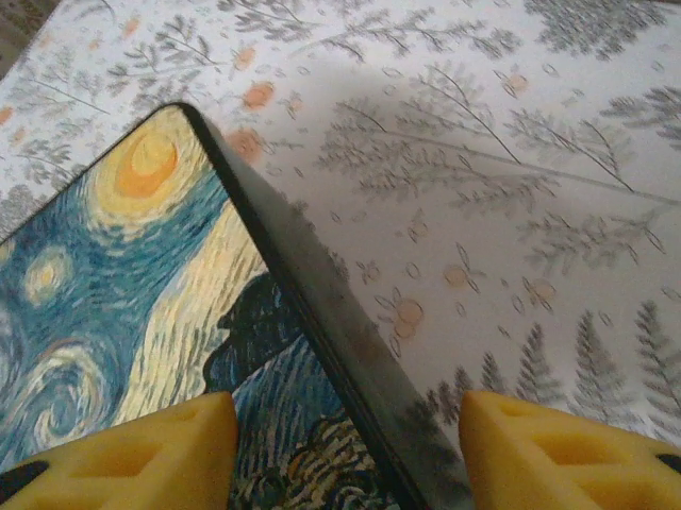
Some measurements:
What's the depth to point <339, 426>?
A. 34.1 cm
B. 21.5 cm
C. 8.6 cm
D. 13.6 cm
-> C
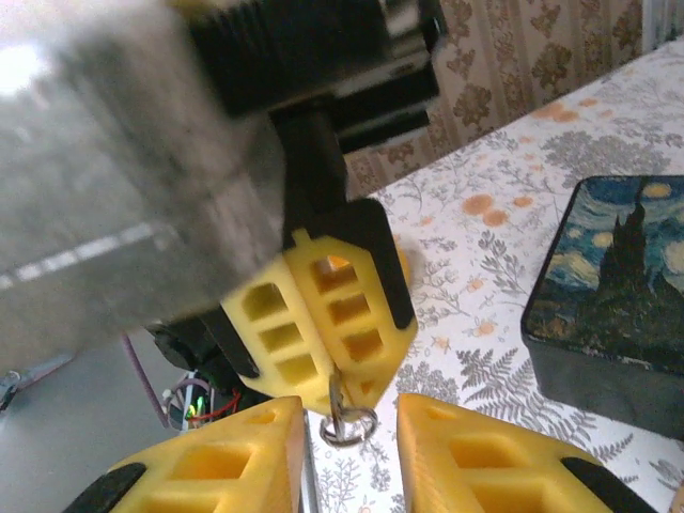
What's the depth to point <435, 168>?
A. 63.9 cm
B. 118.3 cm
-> A
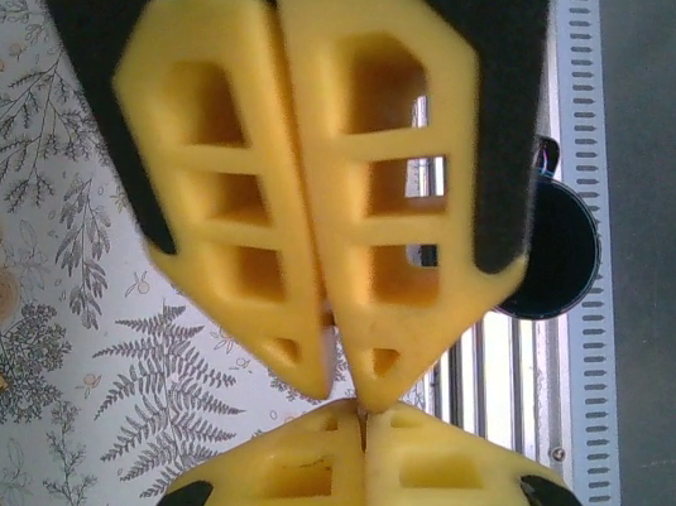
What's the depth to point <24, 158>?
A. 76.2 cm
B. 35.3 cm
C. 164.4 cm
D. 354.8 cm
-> B
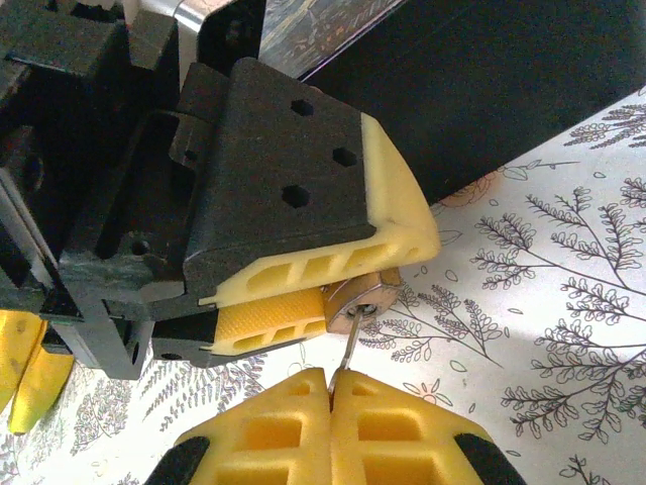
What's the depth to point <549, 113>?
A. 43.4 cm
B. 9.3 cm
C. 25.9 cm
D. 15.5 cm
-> D
